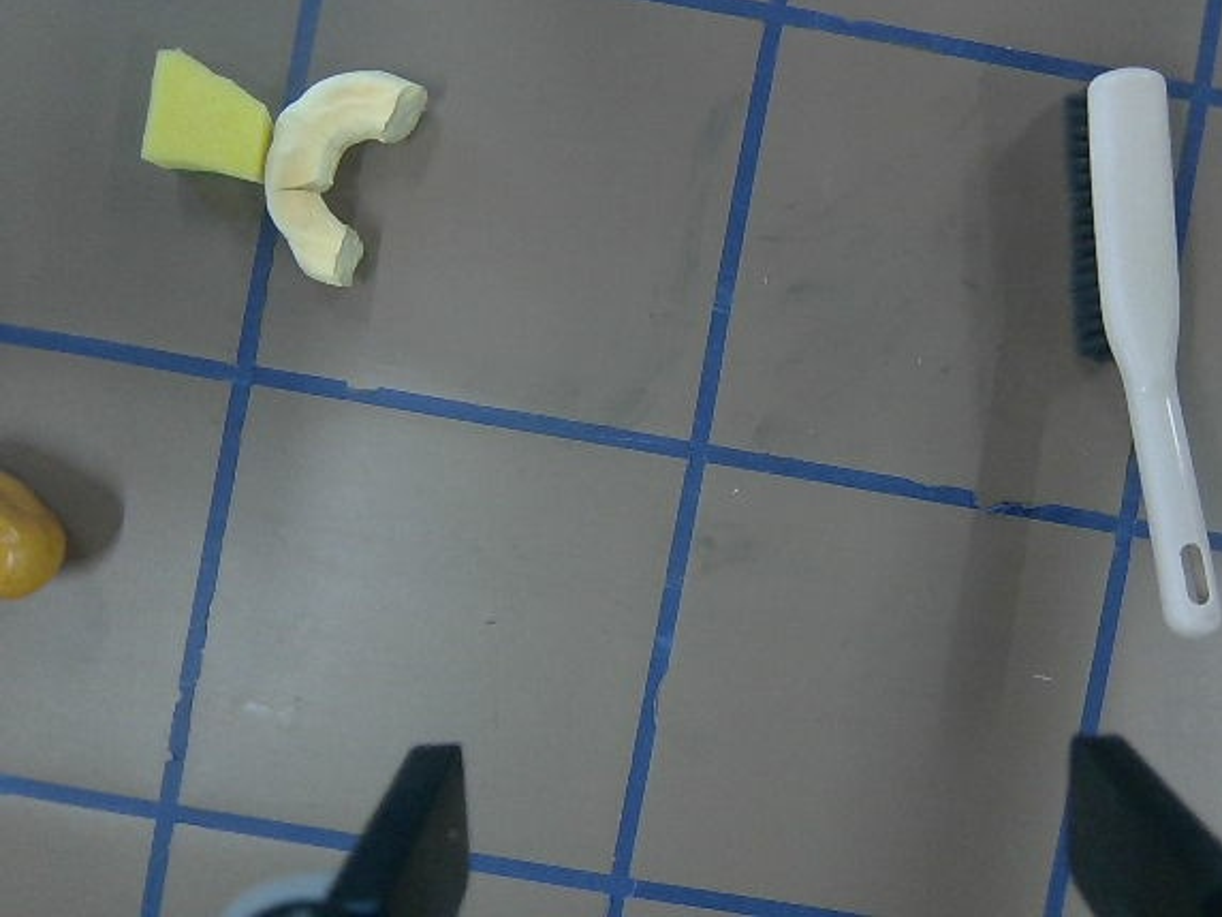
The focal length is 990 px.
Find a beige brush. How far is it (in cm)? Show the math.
Position in the image: (1144, 321)
Opposite edges: (1120, 69), (1179, 634)
Size in pixels = sqrt((1179 - 1120)**2 + (634 - 69)**2) = 568 px
True size ~ 27.7 cm
Depth = focal length * true size / size in pixels = 990 * 27.7 / 568 = 48.3 cm
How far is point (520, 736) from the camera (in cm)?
53.5
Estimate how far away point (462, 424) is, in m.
0.53
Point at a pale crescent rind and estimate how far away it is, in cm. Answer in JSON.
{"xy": [332, 159], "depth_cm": 51.0}
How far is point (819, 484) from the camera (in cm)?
53.8
